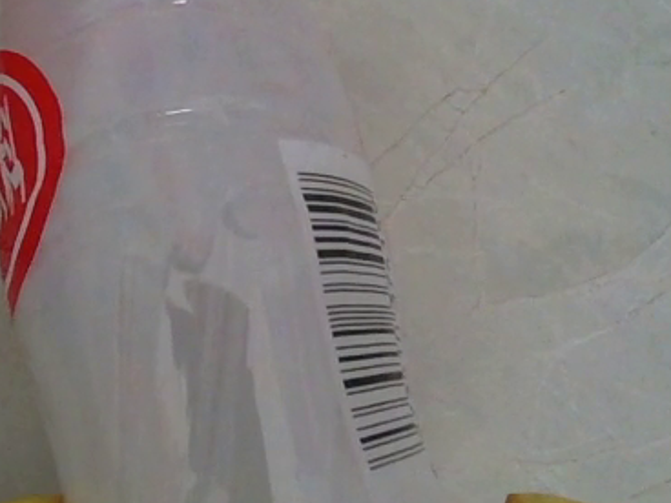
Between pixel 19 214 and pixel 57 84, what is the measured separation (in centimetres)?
1.6

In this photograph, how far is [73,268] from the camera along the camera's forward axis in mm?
78

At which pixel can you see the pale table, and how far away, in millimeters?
(655, 152), 167 millimeters

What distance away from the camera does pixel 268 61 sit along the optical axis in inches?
3.50

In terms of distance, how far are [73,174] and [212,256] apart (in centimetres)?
2.0

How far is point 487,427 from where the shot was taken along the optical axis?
140mm

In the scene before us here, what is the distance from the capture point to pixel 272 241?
2.95 inches

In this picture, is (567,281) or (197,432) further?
(567,281)

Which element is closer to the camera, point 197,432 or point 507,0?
point 197,432

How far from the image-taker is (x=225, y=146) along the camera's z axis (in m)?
0.079

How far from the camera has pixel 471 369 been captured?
0.464 ft

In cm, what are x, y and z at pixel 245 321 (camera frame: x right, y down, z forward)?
(-0.9, 0.7, 7.2)

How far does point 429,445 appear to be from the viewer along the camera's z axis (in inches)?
5.33

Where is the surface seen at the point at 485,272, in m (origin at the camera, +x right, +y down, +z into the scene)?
(0.030, 0.004, 0.147)

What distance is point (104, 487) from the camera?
0.071 metres

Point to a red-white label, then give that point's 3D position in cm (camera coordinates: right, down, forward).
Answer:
[39,161], at (-3.4, -1.1, 8.1)

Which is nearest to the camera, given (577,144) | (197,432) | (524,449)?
(197,432)

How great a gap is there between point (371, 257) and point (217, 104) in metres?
0.025

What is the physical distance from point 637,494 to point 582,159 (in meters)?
0.070
